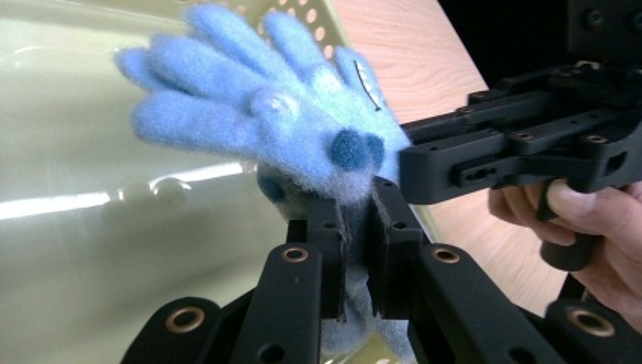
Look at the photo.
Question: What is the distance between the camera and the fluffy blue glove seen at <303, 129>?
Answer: About 90 mm

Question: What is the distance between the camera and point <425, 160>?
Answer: About 125 mm

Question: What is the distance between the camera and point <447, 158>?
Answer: About 127 mm

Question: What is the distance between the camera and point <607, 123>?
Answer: About 133 mm

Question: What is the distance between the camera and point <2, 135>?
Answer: About 153 mm

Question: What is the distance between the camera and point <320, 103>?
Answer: About 101 mm

